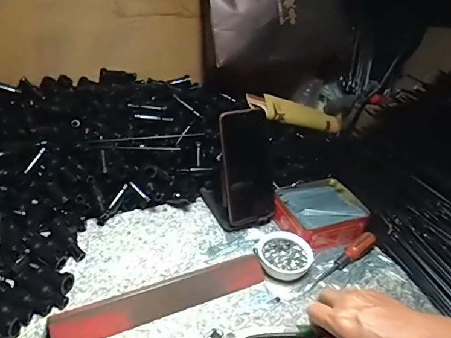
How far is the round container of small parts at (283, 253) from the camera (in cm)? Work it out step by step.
Edges: (253, 252), (313, 252)
Physical size across the line of sight ≈ 8.3 cm
Size in pixels = 313 − 253 = 60 px
Focal length ≈ 400 px
Depth = focal length × physical size ÷ size in pixels = 400 × 8.3 ÷ 60 = 55.3 cm
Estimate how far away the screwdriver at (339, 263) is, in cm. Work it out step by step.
Edges: (307, 290), (373, 234)
Physical size across the line of sight ≈ 12.2 cm
Size in pixels = √((373 − 307)² + (290 − 234)²) = 87 px
Depth = focal length × physical size ÷ size in pixels = 400 × 12.2 ÷ 87 = 56.1 cm
